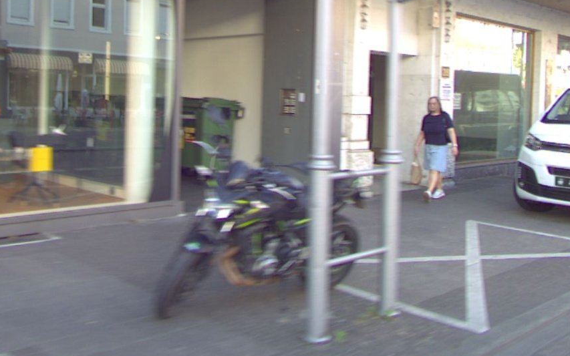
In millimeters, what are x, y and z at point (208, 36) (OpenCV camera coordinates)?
(-1340, -2368, 11385)

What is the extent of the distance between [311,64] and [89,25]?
237 inches

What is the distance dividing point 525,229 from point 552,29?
29.9 ft

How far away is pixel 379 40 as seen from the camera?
11.4 meters

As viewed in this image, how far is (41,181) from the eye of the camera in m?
8.12

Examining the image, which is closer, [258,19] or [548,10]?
[258,19]

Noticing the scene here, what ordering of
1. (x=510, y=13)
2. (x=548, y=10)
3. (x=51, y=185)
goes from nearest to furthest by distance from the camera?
(x=51, y=185) → (x=510, y=13) → (x=548, y=10)

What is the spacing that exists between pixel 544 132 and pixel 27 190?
703cm

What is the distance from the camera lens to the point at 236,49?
1095 centimetres

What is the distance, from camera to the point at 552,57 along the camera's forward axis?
16284mm

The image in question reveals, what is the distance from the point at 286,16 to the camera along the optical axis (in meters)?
9.74

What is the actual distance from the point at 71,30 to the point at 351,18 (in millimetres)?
6578

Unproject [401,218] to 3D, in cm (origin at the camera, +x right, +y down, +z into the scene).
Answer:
(138, 45, 868)

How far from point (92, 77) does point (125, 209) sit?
23.3 feet

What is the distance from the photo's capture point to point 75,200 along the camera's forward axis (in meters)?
7.99

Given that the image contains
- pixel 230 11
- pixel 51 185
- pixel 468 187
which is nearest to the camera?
pixel 51 185

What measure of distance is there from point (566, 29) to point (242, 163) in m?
14.7

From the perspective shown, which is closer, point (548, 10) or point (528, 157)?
point (528, 157)

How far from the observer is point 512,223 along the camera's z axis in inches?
354

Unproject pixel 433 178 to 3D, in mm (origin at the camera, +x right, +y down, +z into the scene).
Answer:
(2180, -23, 10719)

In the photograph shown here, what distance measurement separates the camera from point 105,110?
10485 mm

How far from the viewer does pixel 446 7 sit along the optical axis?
40.1 ft

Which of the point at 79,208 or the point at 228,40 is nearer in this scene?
the point at 79,208
